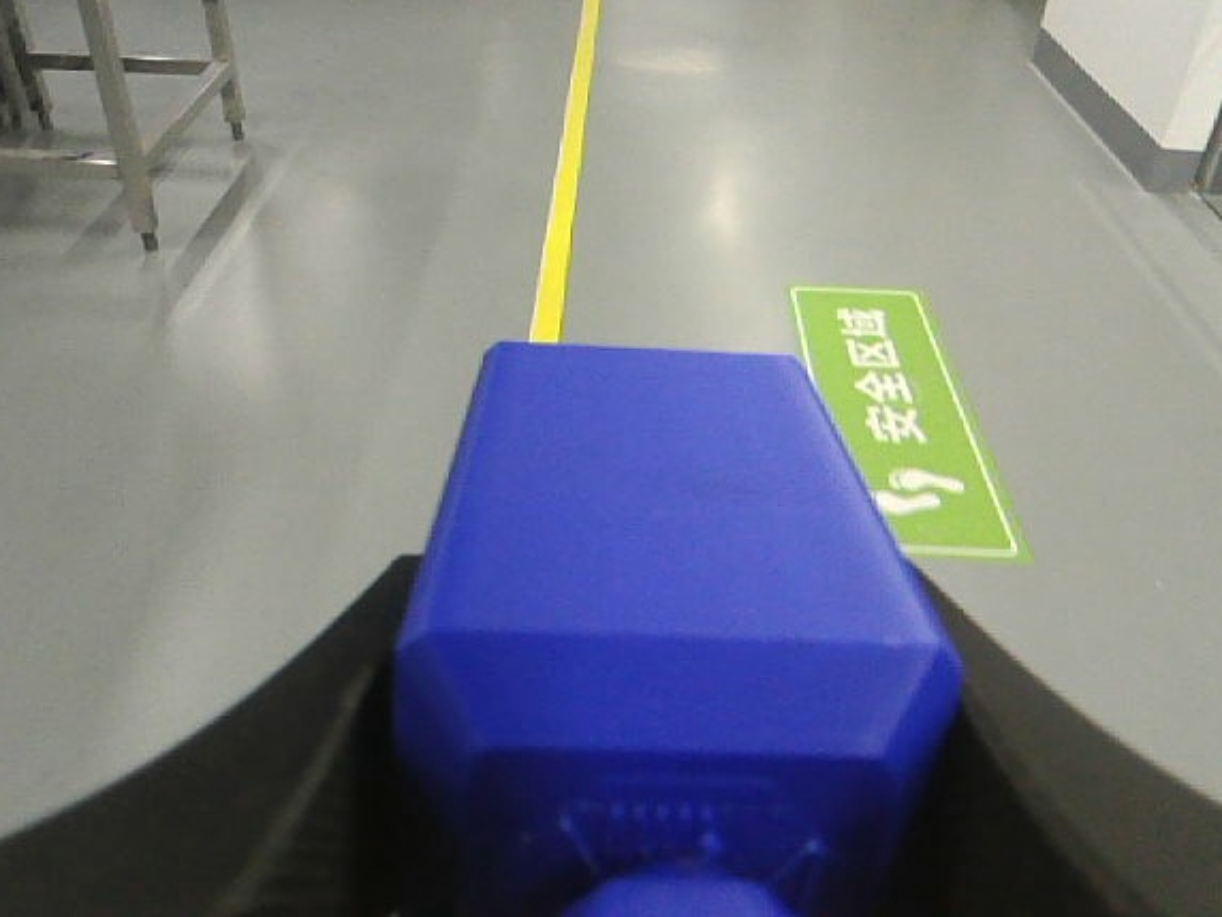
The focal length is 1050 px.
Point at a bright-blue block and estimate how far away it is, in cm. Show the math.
Pixel: (674, 655)
Edge pixels: (402, 630), (941, 630)
Size in pixels = 941 - 402 = 539 px
True size ≈ 4.5 cm
Distance from the camera = focal length · true size / size in pixels = 1050 · 4.5 / 539 = 8.8 cm
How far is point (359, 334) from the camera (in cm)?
195.2
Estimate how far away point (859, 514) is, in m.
0.108
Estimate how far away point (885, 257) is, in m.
2.317
